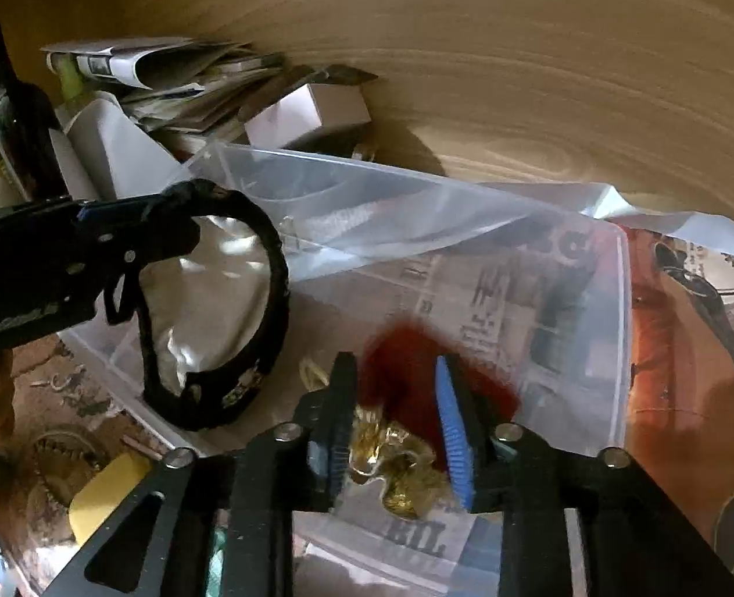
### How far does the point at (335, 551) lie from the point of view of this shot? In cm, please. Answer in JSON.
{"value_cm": 13.1}

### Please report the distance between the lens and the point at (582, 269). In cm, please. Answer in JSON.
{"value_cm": 16.7}

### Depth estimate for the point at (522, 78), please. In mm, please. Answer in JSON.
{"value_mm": 193}

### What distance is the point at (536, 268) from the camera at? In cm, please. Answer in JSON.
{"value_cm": 20.0}

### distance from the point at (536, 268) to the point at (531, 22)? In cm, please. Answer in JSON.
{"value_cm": 16.2}

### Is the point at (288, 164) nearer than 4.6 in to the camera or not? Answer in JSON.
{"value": false}

